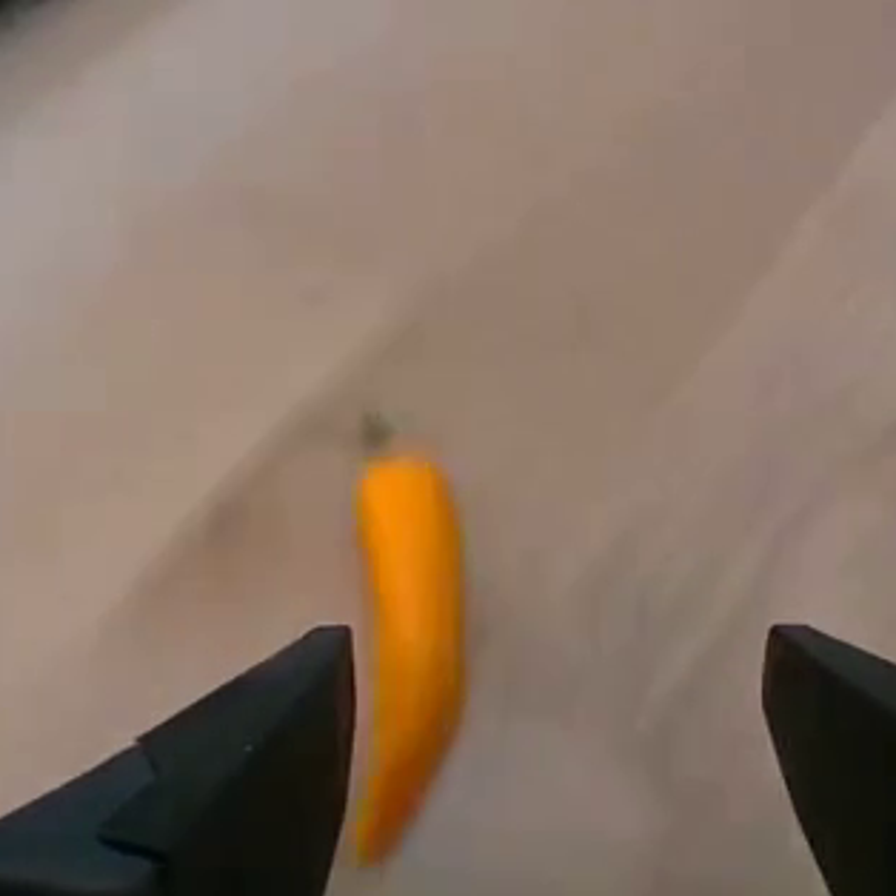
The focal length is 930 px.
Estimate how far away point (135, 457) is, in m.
0.143
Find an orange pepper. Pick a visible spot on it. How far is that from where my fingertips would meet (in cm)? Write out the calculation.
Where the fingertips would meet: pixel (564, 685), depth ~ 11.0 cm
Orange pepper: pixel (406, 652), depth ~ 12.2 cm
Ahead = object depth - fingertip depth = 12.2 - 11.0 = 1.2 cm
Right of the fingertips ~ -2.0 cm
Down from the fingertips ~ -0.2 cm
Total distance = sqrt(ahead**2 + right**2 + down**2) = sqrt(1.2**2 + (-2.0)**2 + (-0.2)**2) = 2.3 cm
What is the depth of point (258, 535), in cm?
13.8
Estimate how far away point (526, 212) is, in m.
0.170
